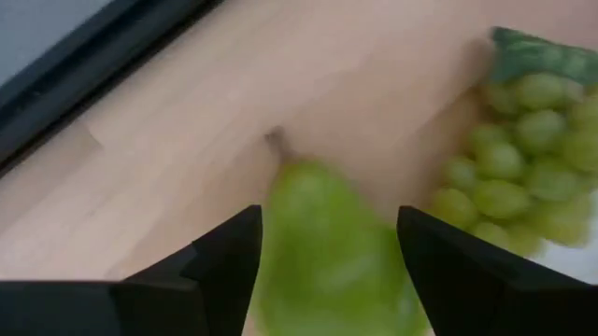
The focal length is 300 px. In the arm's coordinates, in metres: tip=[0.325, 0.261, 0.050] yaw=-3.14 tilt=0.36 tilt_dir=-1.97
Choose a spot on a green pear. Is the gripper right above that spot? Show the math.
Green pear: pixel (326, 252)
Going straight down, the gripper lands at: (318, 214)
Offset right in the image ≈ 0.002 m
Offset up in the image ≈ -0.016 m
Image right, in the arm's axes = (cos(yaw), sin(yaw)) = (cos(-3.14), sin(-3.14)) = (-1.000, -0.002)
Image up, in the arm's axes = (-sin(yaw), cos(yaw)) = (0.002, -1.000)
Move = offset right · image right + offset up · image up = 0.002 · (-1.000, -0.002) + (-0.016) · (0.002, -1.000) = (-0.002, 0.016) m
New position = tip + move = (0.325, 0.261) + (-0.002, 0.016) = (0.323, 0.277) m
Length of the move = √((-0.002)² + 0.016²) = 0.016 m
Lined up (within 0.02 m)? 0.016 < 0.02, so yes
